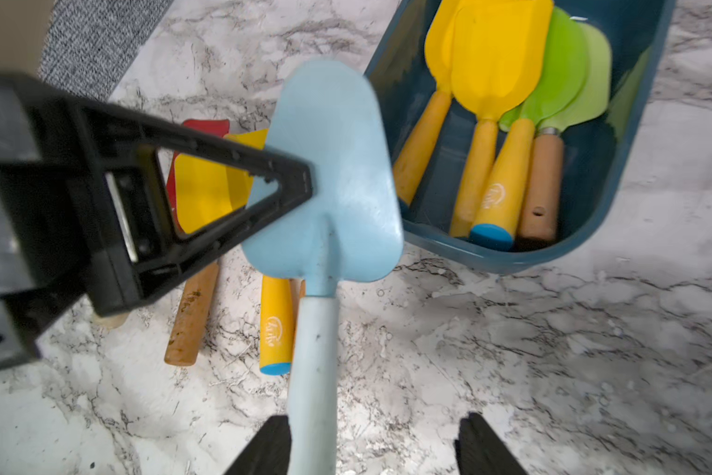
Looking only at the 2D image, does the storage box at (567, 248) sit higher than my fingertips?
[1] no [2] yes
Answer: 2
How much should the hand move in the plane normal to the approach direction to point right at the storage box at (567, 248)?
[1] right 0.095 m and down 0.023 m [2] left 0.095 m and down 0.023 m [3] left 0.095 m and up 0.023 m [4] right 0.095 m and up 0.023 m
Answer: 4
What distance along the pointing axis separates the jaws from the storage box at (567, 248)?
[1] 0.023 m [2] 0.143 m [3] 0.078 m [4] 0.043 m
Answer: 3
